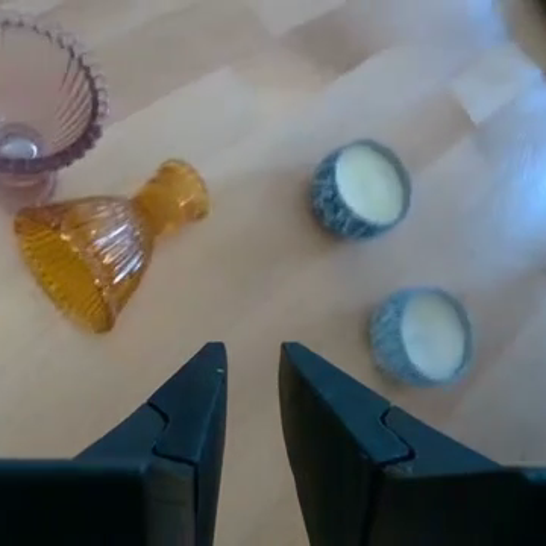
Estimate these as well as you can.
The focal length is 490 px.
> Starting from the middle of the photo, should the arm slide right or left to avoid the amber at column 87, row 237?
Right
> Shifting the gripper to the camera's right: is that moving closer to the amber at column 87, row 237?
No
